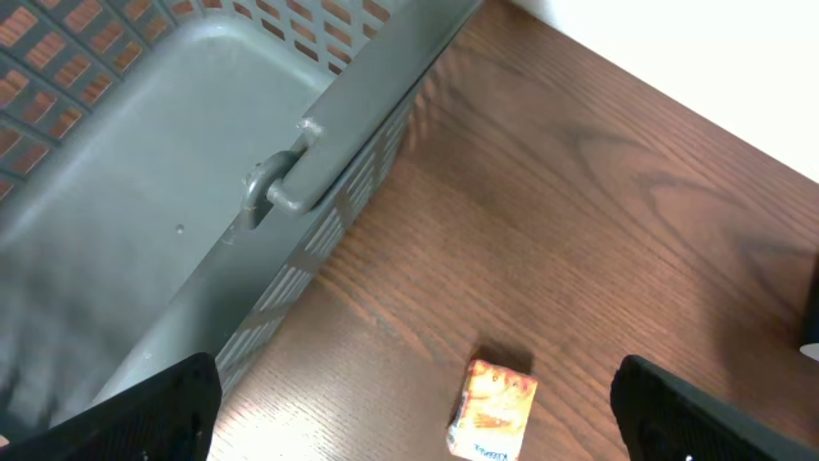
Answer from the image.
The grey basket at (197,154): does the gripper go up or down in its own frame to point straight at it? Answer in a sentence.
Shift down.
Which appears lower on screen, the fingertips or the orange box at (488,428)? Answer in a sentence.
The orange box at (488,428) is lower in the picture.
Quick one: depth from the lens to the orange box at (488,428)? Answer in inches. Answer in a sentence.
It's roughly 12.7 inches from the lens.
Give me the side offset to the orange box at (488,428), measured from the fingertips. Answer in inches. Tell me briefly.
2.3 inches to the right or so.
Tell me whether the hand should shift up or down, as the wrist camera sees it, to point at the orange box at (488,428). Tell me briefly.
Down, in its own frame.
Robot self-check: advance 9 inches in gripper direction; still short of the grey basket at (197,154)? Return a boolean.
true
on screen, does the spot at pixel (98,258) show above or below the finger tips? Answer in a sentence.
The spot at pixel (98,258) appears above the finger tips in the 2D image.
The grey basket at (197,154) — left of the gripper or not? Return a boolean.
true
